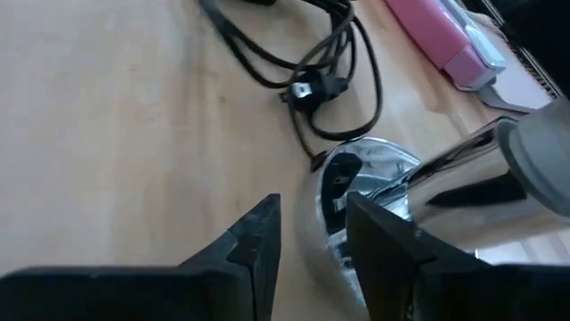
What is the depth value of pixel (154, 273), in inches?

The z-distance from the camera to pixel (154, 273) is 1.4 inches.

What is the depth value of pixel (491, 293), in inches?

The z-distance from the camera to pixel (491, 293) is 1.5 inches.

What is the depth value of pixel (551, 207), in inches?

The z-distance from the camera to pixel (551, 207) is 3.3 inches.

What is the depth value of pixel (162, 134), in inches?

The z-distance from the camera to pixel (162, 134) is 5.1 inches.

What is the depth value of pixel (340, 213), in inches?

The z-distance from the camera to pixel (340, 213) is 4.9 inches.

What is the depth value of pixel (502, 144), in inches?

The z-distance from the camera to pixel (502, 144) is 3.6 inches.

